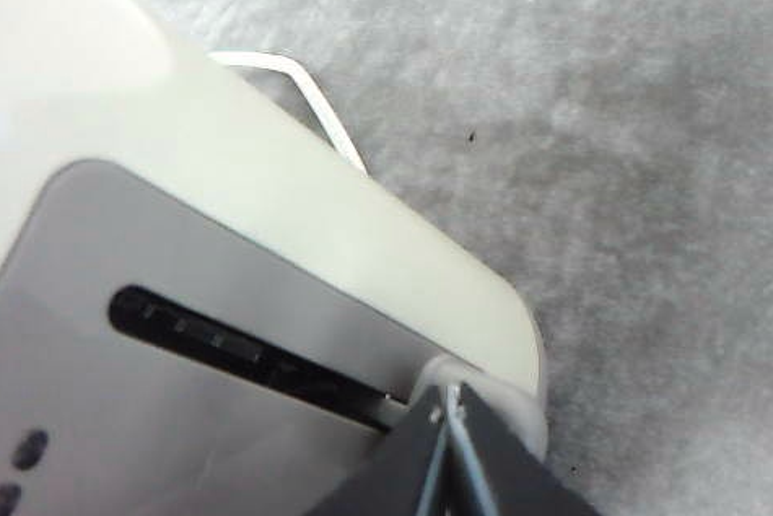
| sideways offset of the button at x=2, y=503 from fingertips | left by 6 centimeters |
